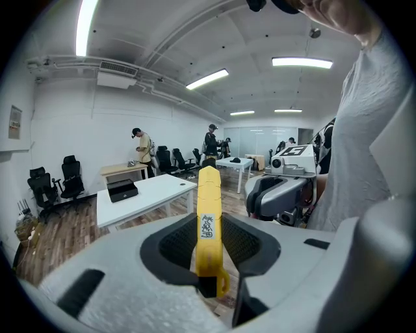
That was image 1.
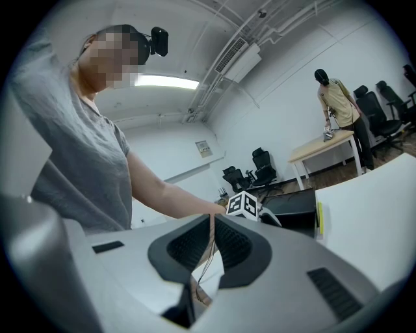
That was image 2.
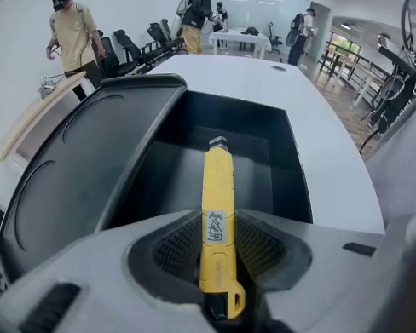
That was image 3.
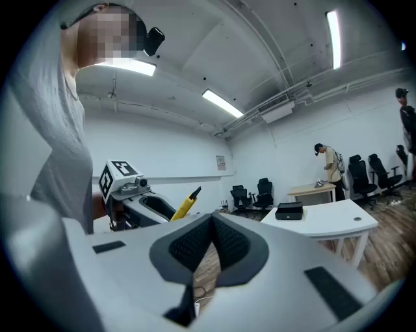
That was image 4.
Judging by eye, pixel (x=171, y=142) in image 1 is 3.64 metres from the camera.
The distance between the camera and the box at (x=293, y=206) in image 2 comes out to 0.28 metres.
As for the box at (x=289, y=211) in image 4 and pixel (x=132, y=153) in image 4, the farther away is pixel (x=132, y=153) in image 4.
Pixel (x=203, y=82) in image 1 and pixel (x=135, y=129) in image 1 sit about 2.06 metres from each other.
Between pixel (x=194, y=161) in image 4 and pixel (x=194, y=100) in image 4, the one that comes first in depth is pixel (x=194, y=100) in image 4.
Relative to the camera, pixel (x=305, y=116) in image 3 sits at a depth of 0.22 metres.
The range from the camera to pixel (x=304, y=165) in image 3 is 0.16 metres.
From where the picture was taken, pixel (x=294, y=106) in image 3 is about 0.24 metres away.
